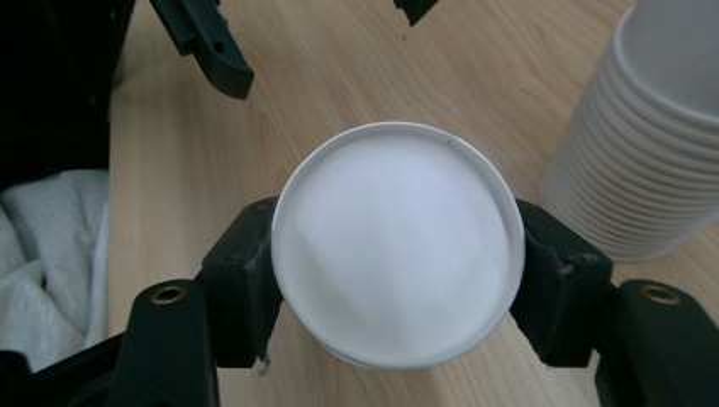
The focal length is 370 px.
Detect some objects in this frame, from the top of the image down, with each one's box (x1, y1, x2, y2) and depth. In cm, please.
1. stack of white cups: [539, 0, 719, 261]; 13.6 cm
2. gray cloth: [0, 170, 109, 371]; 25.4 cm

